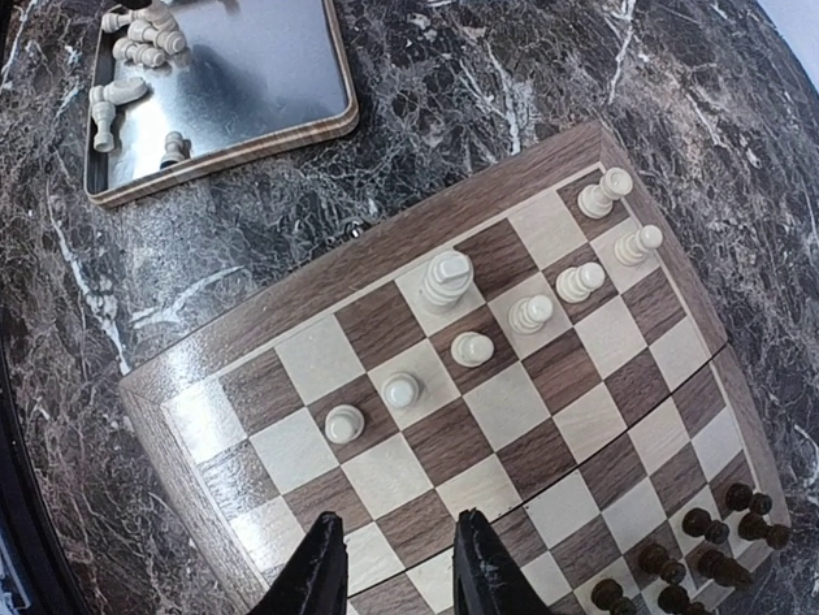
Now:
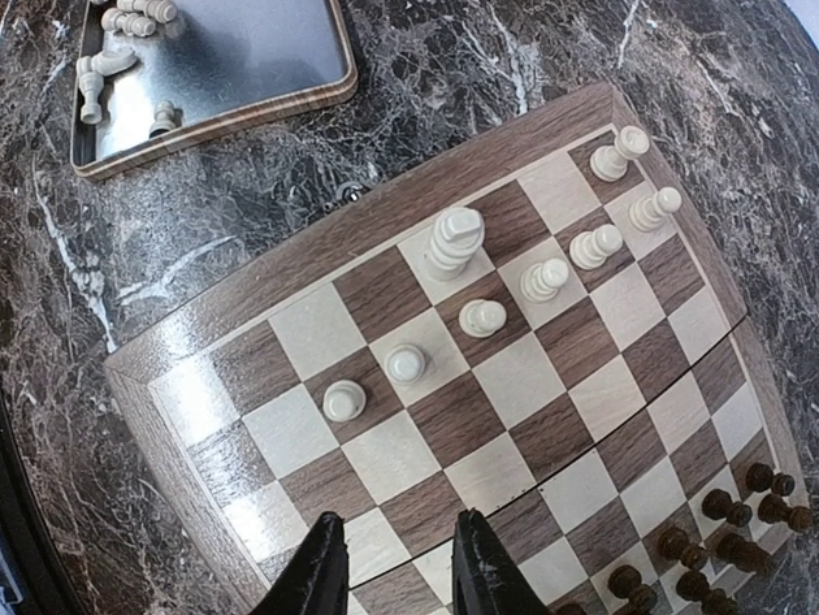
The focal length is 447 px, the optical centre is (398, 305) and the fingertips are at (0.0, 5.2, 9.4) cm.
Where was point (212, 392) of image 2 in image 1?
[221, 414]
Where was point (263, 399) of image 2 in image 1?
[269, 421]
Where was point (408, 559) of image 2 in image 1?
[402, 570]
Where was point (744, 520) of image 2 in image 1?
[721, 538]
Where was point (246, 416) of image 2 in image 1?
[253, 436]
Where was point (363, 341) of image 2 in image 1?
[362, 369]
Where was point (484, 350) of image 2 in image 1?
[474, 378]
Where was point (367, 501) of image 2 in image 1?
[364, 516]
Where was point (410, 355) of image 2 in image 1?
[405, 384]
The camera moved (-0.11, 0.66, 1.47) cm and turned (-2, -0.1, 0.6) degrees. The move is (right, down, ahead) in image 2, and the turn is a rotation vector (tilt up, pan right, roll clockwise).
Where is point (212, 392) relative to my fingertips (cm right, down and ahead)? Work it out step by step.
In image 1: (221, 414)
Lens distortion: large, but it has little effect on this depth
Without the rotation = (221, 414) rotated by (2, 0.1, -0.6) degrees = (224, 399)
Shift in x = 224 - 212 = 12 px
Pixels from centre = 224 - 398 = -174 px
Depth = (focal length * move right - pixels from centre * move ahead) / shift = (447 * (-0.11) - (-174) * 1.47) / 12 = (-49.17 - (-255.78)) / 12 = 206.61 / 12 = 17.2 cm
Right of the camera ≈ -7.7 cm
Down from the camera ≈ 3.6 cm
Offset = (right, down, depth) - fingertips = (-7.7, 3.6, 17.2) - (0.0, 5.2, 9.4) = (-7.7, -1.6, 7.8) cm
Between the fingers? no
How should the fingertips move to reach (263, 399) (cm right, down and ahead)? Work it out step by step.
In image 1: (269, 421)
Lens distortion: small
Without the rotation = (269, 421) rotated by (2, 0.1, -0.6) degrees = (272, 406)
Shift in x = 272 - 263 = 9 px, too small to triangulate
Depth ≈ 17.4 cm
Right of the camera ≈ -5.5 cm
Down from the camera ≈ 3.9 cm
Offset = (right, down, depth) - fingertips = (-5.5, 3.9, 17.4) - (0.0, 5.2, 9.4) = (-5.5, -1.3, 8.0) cm
Between the fingers? no
